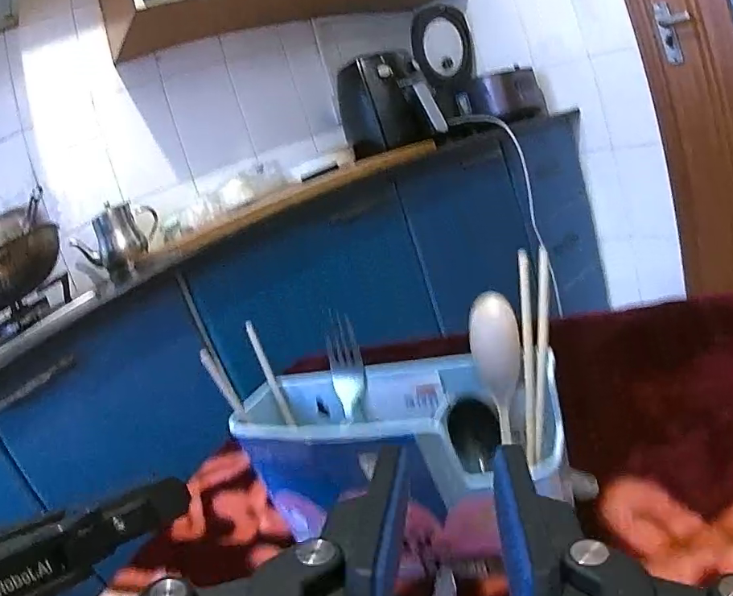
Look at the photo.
> At what distance from the camera does the point at (599, 229) appear in metres? A rough figure will do. Reply in plain English.
About 1.5 m.
> Tell me how far it is between the point at (290, 212) and the point at (723, 519). Use metres. A rough figure will do. Reply in plain English.
approx 0.8 m
> Report the depth value at the point at (578, 77). Use metres. A rough figure will do. Reply in plain English.
1.3 m, roughly.
> Would you say the point at (516, 97) is behind the point at (290, 212), depth-wise, from the camera's view? Return a boolean.
True
> Can you tell how far the point at (611, 243) is from the camera in metres? A rough figure will do. Reply in plain English.
Roughly 1.5 m from the viewpoint.
> How far is the point at (461, 172) from me, looking through this camera in metres? A rough figure will do. Reply in plain English.
It's 1.1 m away.
> Between the point at (578, 77) and the point at (611, 243), how far is it in metres? A rough figure will do. Reply in plain English.
roughly 0.6 m
> How far back from the lens is the point at (723, 519) in metres? A rough figure will do. Reply in plain English.
0.2 m or so.
